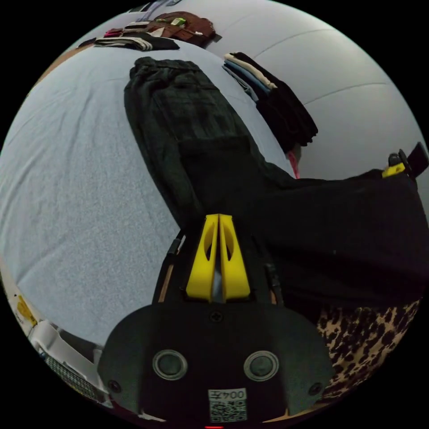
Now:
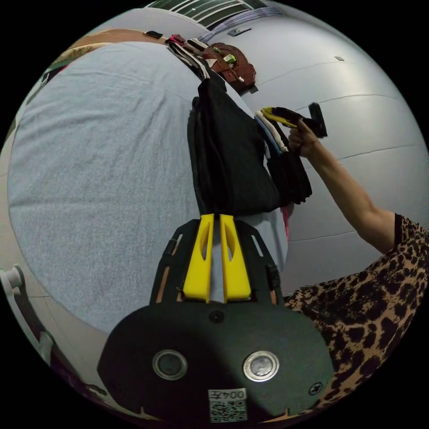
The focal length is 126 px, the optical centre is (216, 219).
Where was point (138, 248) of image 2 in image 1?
[108, 271]
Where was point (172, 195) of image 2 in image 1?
[122, 197]
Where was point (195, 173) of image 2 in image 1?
[145, 154]
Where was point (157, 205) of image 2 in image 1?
[108, 218]
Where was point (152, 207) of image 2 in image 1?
[104, 223]
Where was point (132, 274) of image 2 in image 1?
[114, 296]
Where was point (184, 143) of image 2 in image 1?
[123, 126]
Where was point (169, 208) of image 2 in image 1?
[122, 214]
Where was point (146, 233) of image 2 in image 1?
[109, 254]
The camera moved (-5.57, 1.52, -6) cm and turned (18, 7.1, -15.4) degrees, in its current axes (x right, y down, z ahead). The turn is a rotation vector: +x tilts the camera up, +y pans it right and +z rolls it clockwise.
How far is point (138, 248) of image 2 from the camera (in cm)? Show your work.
Same point in image 1: (108, 271)
Lens distortion: too large to triangulate
Depth by eye ≈ 12.7 cm
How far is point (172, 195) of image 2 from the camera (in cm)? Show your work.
Same point in image 1: (122, 197)
Lens distortion: too large to triangulate
Depth by eye ≈ 17.5 cm
